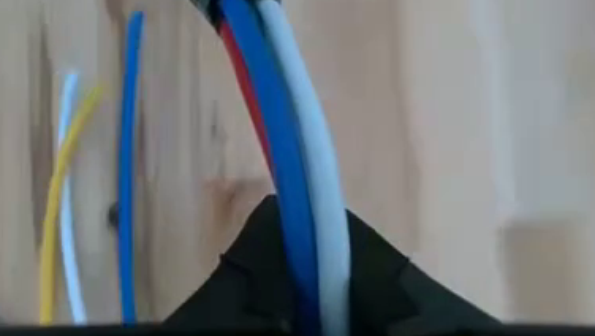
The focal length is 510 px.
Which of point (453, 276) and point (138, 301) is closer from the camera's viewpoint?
point (138, 301)

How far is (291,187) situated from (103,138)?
154 millimetres

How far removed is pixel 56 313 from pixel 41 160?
2.42 inches

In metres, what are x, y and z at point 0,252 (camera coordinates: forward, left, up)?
(0.199, 0.119, -0.034)

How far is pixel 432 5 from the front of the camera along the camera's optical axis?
0.793 feet

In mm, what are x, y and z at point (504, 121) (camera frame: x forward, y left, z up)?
(245, -96, 22)

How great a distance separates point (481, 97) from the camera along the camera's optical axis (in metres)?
0.243

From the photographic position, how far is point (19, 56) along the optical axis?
8.02 inches

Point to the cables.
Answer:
[265, 84]

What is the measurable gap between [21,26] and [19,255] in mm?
96

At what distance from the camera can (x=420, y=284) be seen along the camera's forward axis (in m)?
0.069

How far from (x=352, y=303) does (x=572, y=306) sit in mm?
216

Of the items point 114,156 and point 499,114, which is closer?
point 114,156

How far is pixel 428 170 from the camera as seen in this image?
0.236 m

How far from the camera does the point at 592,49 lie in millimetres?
256

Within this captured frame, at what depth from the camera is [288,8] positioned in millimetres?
228

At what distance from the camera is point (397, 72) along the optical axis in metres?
0.236
